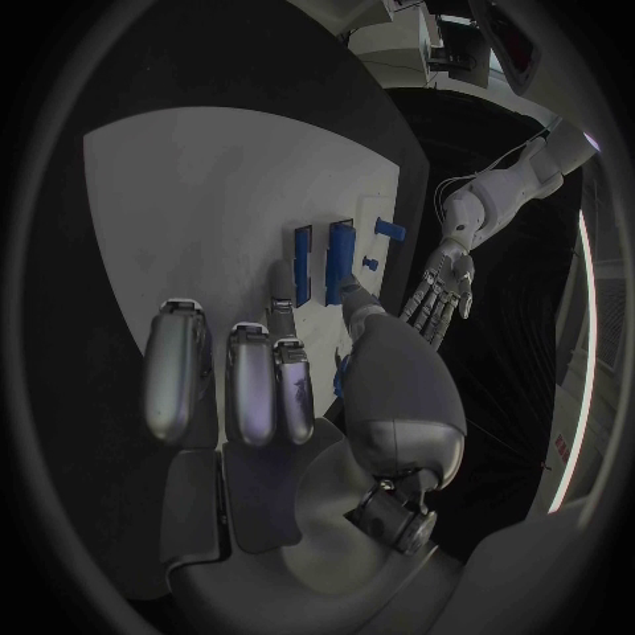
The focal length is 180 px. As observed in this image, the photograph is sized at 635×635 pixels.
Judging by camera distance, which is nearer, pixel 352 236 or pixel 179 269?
pixel 179 269

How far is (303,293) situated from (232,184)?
0.297 feet

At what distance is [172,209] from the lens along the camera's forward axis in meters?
0.067

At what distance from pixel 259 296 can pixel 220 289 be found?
0.034 meters

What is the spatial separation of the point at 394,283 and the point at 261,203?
18.00 inches

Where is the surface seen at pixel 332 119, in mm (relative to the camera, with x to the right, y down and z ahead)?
(18, -148, 127)

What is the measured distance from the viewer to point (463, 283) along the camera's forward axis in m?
0.260

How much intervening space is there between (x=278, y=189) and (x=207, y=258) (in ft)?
0.207

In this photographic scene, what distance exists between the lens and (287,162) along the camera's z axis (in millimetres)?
111

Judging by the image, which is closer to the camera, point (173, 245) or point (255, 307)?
point (173, 245)

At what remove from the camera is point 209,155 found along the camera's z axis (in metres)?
0.072

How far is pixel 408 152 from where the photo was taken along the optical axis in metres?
0.293

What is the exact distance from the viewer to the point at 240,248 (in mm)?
107

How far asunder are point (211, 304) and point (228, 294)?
1.3cm

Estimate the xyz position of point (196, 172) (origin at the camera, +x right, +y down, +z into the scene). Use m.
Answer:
(-0.062, -0.061, 0.070)

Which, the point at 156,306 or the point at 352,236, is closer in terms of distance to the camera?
the point at 156,306

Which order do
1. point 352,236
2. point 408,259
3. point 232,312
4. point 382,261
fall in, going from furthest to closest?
point 408,259 → point 382,261 → point 352,236 → point 232,312

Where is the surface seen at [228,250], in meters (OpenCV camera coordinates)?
(-0.053, -0.033, 0.101)

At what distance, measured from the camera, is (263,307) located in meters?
0.138

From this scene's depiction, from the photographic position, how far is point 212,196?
8.2 centimetres

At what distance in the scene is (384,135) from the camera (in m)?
0.201

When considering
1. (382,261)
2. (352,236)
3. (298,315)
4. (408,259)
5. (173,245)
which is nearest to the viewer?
(173,245)

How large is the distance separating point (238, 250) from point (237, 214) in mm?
19
